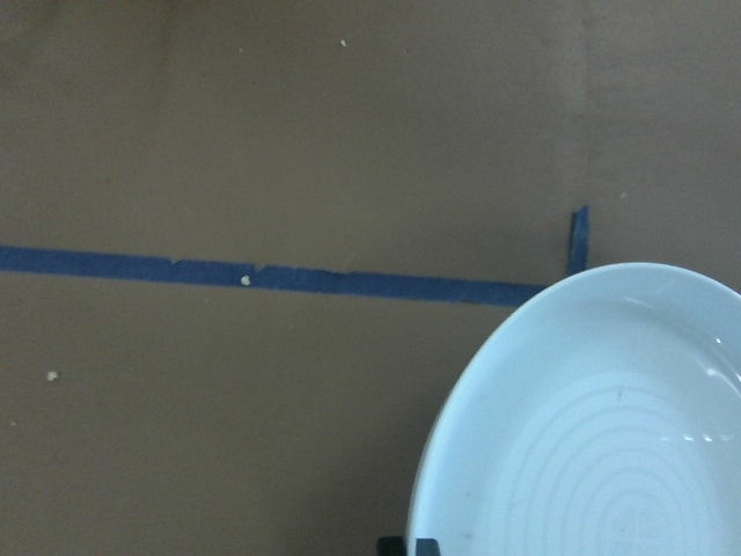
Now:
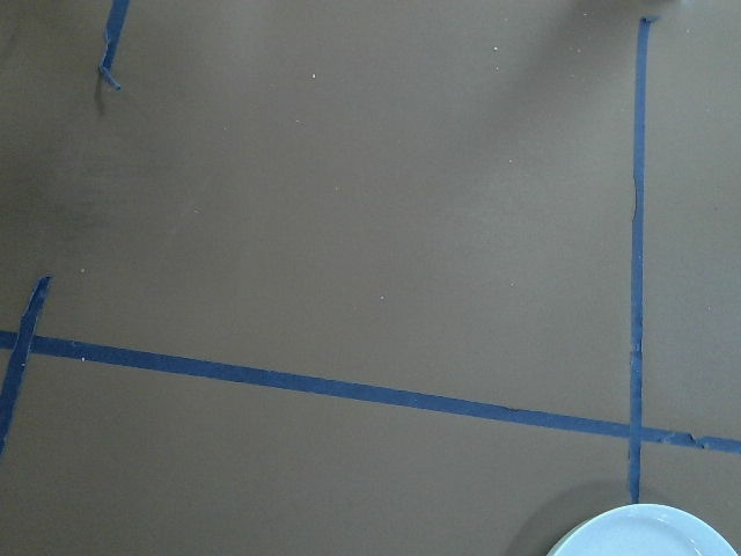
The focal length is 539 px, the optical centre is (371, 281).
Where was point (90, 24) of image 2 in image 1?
out of view
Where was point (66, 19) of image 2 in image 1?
out of view
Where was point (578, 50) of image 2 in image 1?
out of view
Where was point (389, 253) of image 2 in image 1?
out of view
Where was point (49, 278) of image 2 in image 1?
[583, 211]
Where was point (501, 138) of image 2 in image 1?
out of view
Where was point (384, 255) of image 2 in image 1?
out of view
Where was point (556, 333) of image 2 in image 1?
out of view
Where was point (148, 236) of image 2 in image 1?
[682, 144]
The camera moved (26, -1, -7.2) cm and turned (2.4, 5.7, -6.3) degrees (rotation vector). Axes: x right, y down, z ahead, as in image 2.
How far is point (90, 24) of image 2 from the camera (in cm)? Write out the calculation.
In image 1: out of view, so can't triangulate
Depth ≈ 34.9 cm
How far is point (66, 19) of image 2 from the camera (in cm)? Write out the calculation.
In image 1: out of view, so can't triangulate
Depth ≈ 34.6 cm
